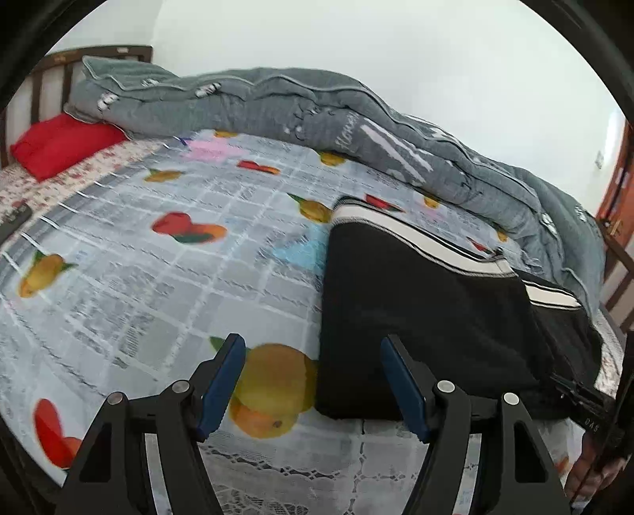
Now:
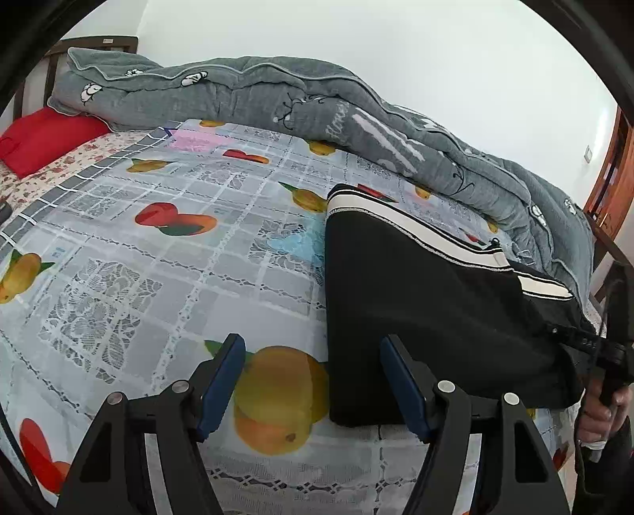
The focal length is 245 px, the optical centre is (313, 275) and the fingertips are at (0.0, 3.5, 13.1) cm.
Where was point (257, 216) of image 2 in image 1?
[264, 226]
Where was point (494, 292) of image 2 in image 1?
[497, 301]
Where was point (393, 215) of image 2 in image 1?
[395, 225]
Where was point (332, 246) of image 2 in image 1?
[333, 255]
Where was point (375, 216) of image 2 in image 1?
[376, 227]
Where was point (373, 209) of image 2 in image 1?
[376, 220]
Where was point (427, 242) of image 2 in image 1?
[428, 251]
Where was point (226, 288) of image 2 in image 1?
[231, 292]
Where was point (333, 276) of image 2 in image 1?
[333, 283]
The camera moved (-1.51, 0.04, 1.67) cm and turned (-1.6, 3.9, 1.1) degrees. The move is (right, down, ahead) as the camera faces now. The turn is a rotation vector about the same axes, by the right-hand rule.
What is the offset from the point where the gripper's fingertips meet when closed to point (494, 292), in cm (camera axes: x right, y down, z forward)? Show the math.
Match in image 1: (497, 301)
Lens distortion: too large to triangulate
Depth by eye ~ 21.6 cm
Right of the camera ~ 20.0 cm
Down from the camera ~ 1.9 cm
From the fingertips = (right, down, depth) - fingertips = (20.0, 1.9, 21.6) - (0.0, 3.5, 13.1) = (20.0, -1.6, 8.5) cm
Between the fingers? no
